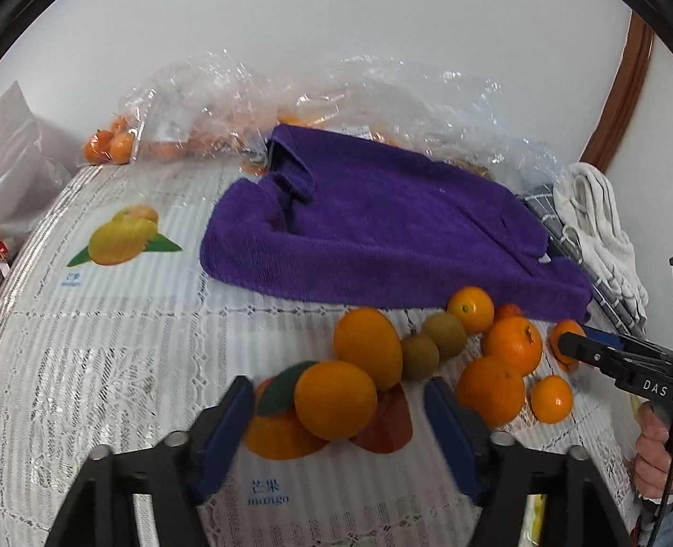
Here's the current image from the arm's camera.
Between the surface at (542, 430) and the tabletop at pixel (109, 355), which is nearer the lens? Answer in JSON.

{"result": "tabletop at pixel (109, 355)"}

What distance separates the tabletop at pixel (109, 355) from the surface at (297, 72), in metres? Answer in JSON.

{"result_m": 0.376}

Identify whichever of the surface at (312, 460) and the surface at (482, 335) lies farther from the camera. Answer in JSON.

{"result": "surface at (482, 335)"}

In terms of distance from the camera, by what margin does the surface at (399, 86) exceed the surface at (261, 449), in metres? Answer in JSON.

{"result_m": 0.236}

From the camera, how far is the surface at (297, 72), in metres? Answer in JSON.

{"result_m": 0.316}

